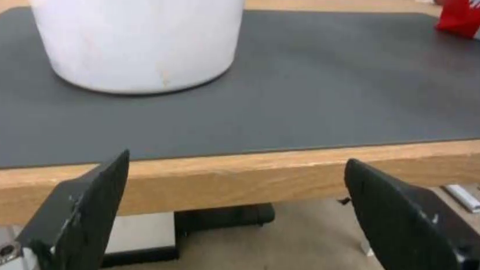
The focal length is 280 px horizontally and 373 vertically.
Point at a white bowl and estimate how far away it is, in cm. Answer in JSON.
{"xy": [139, 22], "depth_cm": 22.1}
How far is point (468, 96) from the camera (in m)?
0.28
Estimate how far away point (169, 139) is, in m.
0.21
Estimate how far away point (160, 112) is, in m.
0.23
